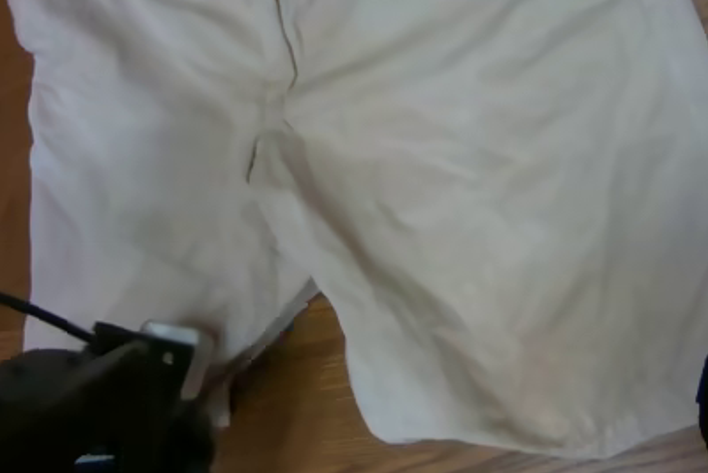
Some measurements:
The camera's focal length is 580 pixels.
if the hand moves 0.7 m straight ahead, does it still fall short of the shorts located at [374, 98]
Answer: no
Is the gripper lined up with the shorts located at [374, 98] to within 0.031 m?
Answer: no
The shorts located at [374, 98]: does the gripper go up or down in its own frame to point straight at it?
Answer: down
